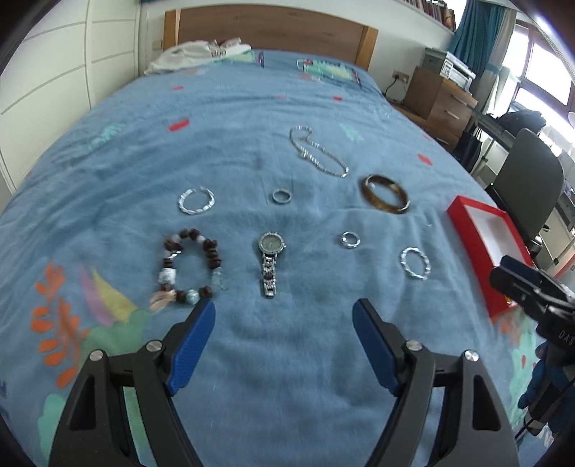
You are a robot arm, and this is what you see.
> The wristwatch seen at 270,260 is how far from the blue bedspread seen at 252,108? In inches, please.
15.3 inches
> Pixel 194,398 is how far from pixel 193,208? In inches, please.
7.1 inches
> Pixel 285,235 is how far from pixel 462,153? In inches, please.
71.7 inches
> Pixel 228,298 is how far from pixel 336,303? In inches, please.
3.6 inches
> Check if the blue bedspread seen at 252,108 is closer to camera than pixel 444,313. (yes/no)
no
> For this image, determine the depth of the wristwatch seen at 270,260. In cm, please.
19.6 centimeters
